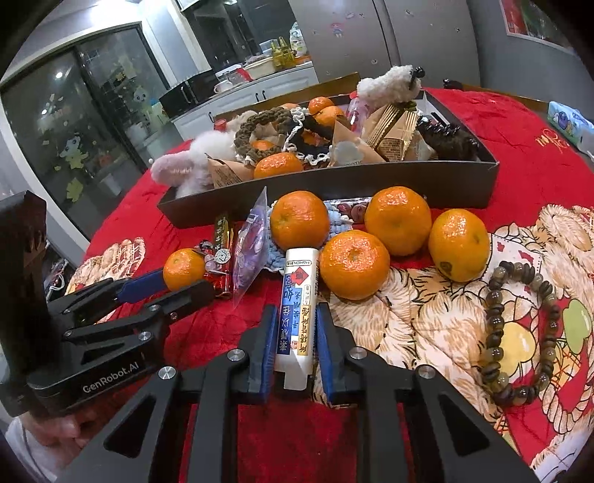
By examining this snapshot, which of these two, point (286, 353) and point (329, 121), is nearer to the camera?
point (286, 353)

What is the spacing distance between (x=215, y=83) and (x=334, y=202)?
6.836 ft

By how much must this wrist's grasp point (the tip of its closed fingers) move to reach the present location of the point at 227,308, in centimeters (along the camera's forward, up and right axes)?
(1.9, -0.2, -4.8)

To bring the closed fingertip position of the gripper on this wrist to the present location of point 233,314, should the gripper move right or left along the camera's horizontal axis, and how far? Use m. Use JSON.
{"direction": "left", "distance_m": 0.043}

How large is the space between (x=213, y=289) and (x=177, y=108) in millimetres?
2035

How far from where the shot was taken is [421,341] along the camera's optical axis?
9.6 cm

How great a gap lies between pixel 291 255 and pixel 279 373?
0.063 metres

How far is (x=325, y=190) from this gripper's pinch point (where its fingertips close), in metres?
0.087

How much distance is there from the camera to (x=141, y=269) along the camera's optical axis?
214 mm

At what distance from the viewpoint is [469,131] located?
0.435ft

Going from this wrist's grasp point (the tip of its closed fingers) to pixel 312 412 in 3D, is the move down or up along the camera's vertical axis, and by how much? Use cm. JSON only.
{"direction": "down", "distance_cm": 4.0}

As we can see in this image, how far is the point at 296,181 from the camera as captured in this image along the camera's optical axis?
156 mm

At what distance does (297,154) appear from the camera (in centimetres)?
18.6

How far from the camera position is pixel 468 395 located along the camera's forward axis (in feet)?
0.222

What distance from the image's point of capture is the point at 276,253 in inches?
5.59

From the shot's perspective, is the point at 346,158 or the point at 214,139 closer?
the point at 346,158

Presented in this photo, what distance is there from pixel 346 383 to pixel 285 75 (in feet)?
5.638

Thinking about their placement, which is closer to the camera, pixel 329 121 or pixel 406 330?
pixel 406 330

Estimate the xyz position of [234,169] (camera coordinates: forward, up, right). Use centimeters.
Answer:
(19.7, 7.6, -5.8)

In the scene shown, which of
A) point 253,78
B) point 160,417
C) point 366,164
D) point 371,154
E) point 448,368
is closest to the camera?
point 160,417

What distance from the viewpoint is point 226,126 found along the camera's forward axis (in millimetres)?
239

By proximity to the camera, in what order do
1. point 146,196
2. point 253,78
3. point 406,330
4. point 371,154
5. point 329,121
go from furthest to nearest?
point 253,78 → point 146,196 → point 329,121 → point 371,154 → point 406,330

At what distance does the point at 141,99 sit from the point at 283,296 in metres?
2.233

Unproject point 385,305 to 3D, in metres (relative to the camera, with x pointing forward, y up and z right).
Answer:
(0.116, -0.029, 0.048)

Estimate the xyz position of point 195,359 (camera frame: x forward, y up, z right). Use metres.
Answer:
(0.129, -0.070, -0.067)

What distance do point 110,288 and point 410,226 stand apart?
0.214m

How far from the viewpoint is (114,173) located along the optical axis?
49.20 inches
